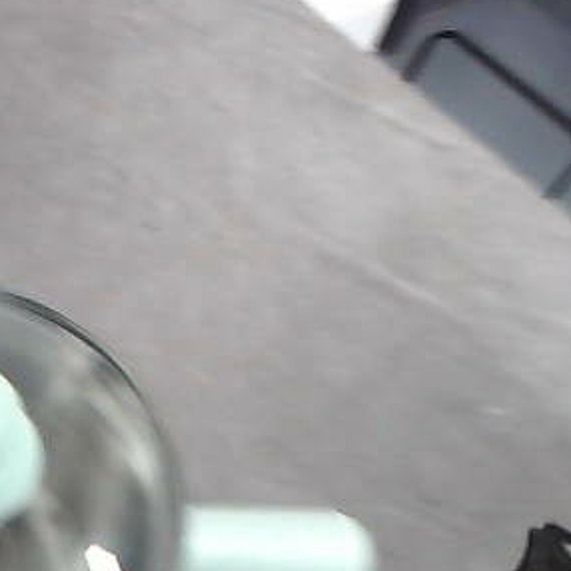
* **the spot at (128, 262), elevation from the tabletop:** 0.0 inches.
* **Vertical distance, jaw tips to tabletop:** 11.5 inches.
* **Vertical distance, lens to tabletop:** 15.7 inches.
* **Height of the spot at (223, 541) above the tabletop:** 4.5 inches.
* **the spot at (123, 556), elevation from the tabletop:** 5.2 inches.
